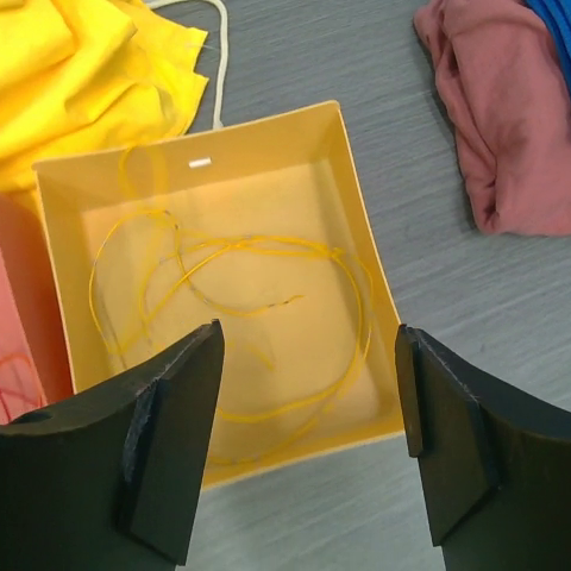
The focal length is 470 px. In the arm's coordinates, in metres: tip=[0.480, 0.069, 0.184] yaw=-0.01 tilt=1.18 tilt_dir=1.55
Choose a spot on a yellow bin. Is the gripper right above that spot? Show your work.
Yellow bin: at (263, 190)
Going straight down, the gripper lands at: (308, 386)
Offset right in the image ≈ -0.034 m
Offset up in the image ≈ 0.137 m
Image right, in the arm's axes = (cos(yaw), sin(yaw)) = (cos(-0.01), sin(-0.01)) = (1.000, -0.010)
Image up, in the arm's axes = (-sin(yaw), cos(yaw)) = (0.010, 1.000)
Move = offset right × image right + offset up × image up = -0.034 × (1.000, -0.010) + 0.137 × (0.010, 1.000) = (-0.033, 0.137) m
Target = tip + move = (0.480, 0.069) + (-0.033, 0.137) = (0.447, 0.206) m
Length of the move = √((-0.033)² + 0.137²) = 0.141 m
Lined up (within 0.02 m)? 0.141 ≥ 0.02, so no
